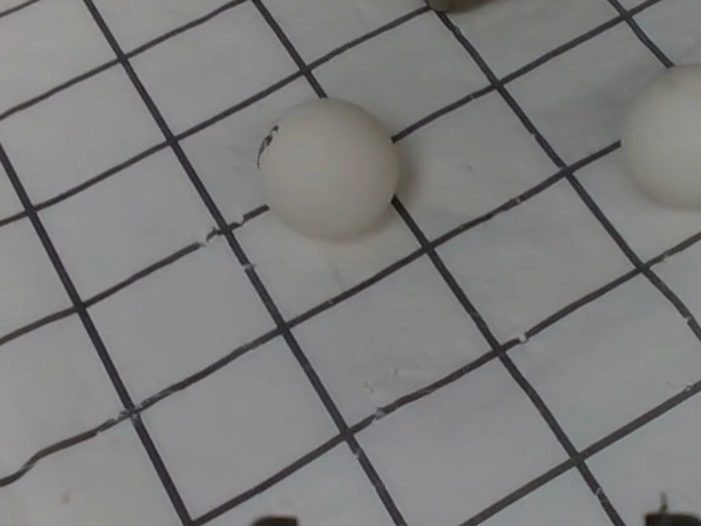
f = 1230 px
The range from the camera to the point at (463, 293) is thirty-five centimetres.
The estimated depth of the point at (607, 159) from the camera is thirty-six centimetres.
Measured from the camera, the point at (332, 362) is thirty-four centimetres away.
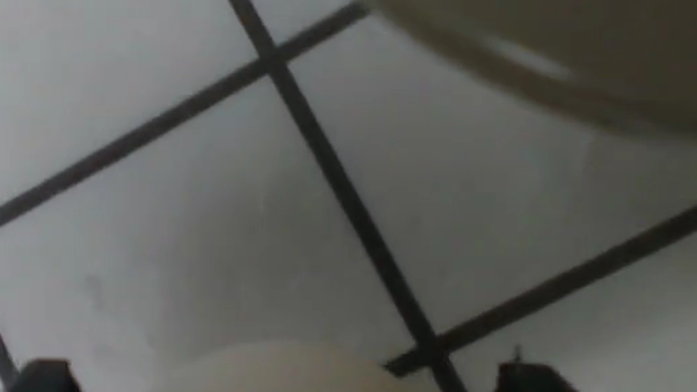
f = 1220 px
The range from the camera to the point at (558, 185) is fourteen centimetres.
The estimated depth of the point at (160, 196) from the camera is fifteen centimetres.
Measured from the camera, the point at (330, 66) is fourteen centimetres away.
